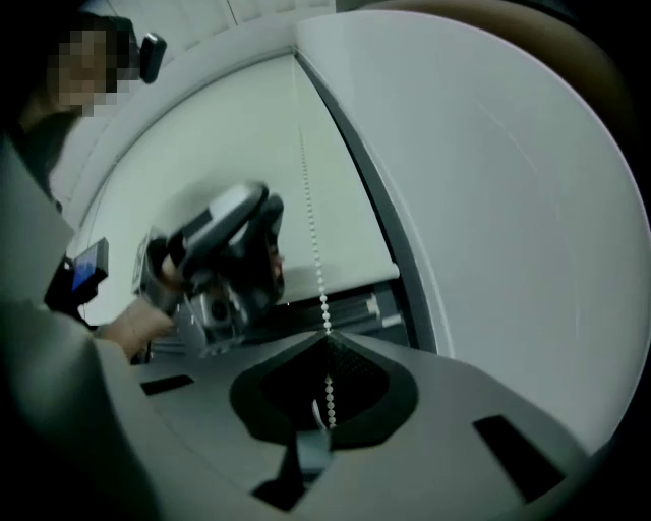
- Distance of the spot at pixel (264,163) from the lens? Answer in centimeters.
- approx. 30.4 cm
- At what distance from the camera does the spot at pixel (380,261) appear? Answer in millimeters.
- approx. 248 mm
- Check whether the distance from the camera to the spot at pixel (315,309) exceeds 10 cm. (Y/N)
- Y
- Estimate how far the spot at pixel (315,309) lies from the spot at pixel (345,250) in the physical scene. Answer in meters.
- approx. 0.113 m
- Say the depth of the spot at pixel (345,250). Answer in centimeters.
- approx. 25.9 cm
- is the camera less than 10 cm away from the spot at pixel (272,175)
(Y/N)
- N
